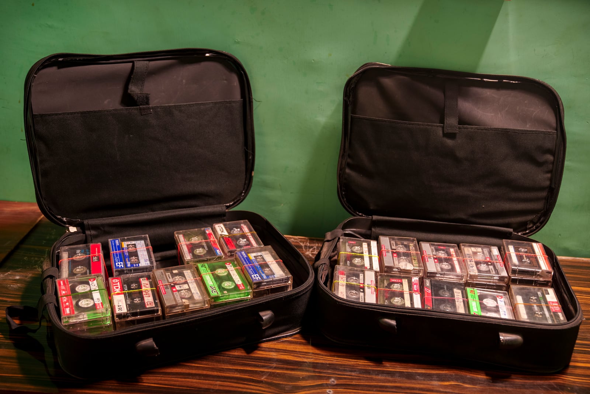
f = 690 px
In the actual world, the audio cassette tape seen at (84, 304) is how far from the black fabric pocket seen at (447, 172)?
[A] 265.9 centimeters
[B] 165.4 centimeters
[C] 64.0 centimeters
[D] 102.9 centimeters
C
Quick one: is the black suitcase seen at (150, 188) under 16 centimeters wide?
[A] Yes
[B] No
B
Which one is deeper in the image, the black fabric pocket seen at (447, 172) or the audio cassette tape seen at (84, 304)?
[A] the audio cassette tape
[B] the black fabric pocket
B
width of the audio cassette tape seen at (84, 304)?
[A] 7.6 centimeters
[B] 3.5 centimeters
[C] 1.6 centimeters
A
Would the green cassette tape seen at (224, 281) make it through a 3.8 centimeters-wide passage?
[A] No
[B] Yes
A
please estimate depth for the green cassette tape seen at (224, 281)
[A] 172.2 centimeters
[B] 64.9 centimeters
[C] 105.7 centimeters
C
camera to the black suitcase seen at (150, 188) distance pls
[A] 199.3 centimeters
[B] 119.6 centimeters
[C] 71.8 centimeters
B
